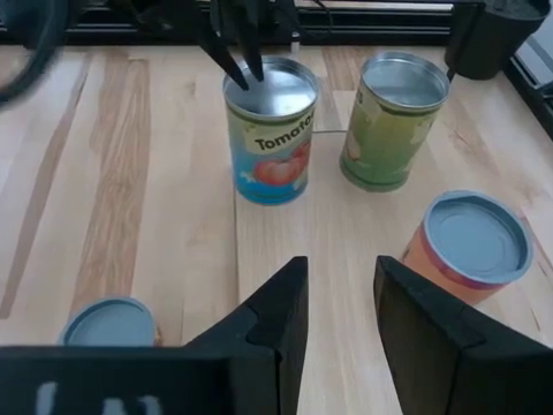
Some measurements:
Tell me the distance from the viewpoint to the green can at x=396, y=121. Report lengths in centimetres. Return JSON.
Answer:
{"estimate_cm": 27.3}
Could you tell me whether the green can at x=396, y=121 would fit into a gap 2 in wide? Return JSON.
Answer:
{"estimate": false}
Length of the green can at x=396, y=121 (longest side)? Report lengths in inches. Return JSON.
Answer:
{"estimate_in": 4.5}
